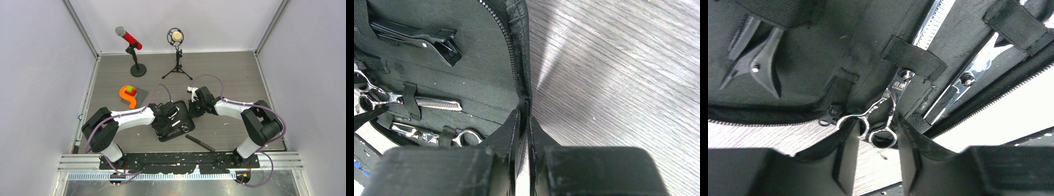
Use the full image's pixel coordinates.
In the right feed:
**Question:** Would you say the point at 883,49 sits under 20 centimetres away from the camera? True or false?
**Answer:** true

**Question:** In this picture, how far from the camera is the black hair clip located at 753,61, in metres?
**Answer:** 0.082 metres

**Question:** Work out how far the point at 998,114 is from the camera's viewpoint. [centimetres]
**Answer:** 15.2 centimetres

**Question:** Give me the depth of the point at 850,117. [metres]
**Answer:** 0.134 metres

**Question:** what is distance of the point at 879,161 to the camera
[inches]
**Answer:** 7.7 inches

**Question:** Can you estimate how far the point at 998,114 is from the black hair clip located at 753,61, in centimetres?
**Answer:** 18.0 centimetres

